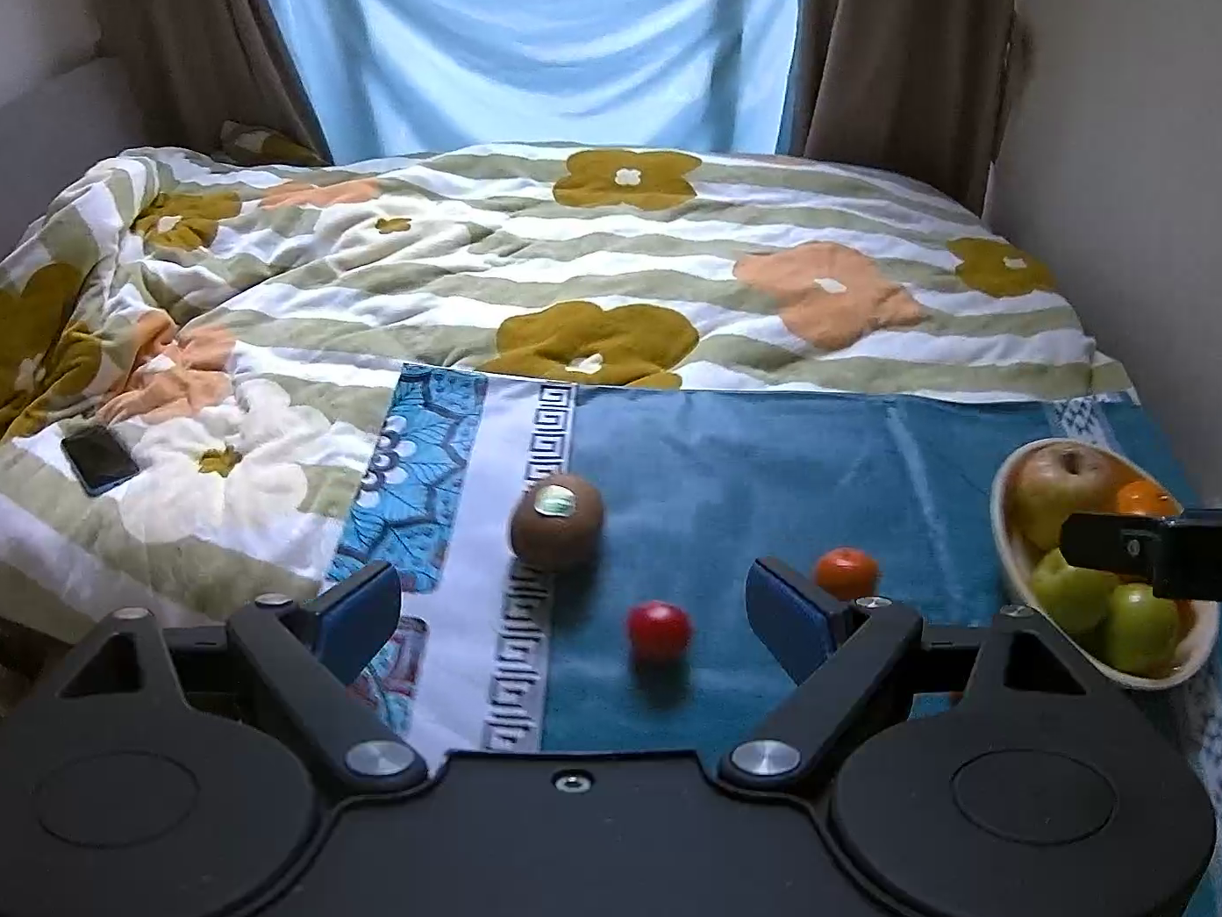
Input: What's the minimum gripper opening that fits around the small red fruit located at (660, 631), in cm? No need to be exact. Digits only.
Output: 3
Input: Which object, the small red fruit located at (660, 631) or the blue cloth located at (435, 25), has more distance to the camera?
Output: blue cloth
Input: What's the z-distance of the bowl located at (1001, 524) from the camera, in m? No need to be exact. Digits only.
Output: 0.33
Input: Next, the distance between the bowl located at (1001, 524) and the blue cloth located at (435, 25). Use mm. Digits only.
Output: 1578
